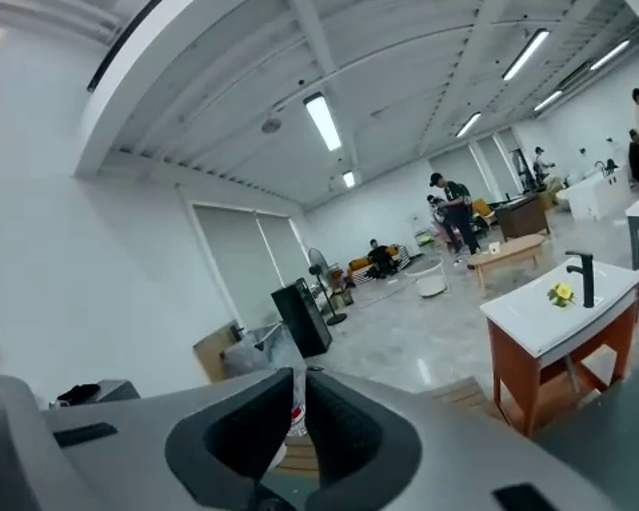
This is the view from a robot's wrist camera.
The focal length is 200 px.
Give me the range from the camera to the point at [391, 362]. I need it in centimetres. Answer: 175.6 cm
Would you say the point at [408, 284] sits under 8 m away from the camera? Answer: yes
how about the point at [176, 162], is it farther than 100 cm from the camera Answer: yes
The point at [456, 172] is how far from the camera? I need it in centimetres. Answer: 440.4 cm
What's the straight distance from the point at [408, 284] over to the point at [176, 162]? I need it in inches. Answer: 161.0 in
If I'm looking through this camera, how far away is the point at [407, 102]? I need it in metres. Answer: 2.612 m
